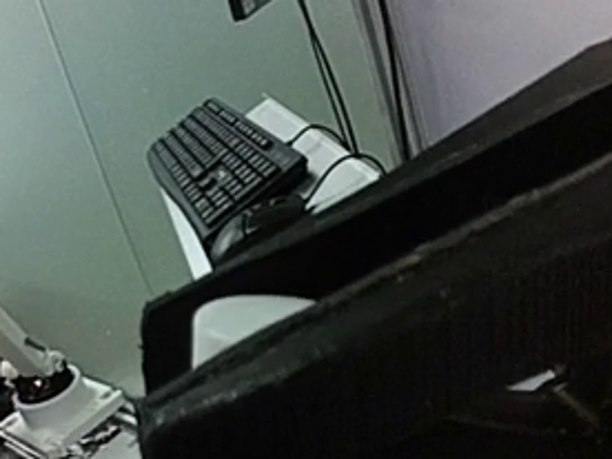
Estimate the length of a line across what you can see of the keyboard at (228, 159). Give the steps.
Real size ≈ 13.6 cm
Edge pixels: (174, 200), (266, 131)
Size in pixels = √((266 - 174)² + (200 - 131)²) = 115 px
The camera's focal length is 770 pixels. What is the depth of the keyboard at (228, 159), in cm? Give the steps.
Distance = focal length × real size / size in pixels = 770 × 13.6 / 115 = 91.1 cm
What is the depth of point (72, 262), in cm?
216.5
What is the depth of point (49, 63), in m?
1.772
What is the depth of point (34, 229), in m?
2.221
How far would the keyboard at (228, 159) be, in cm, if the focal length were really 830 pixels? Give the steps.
Distance = focal length × real size / size in pixels = 830 × 13.6 / 115 = 98.2 cm
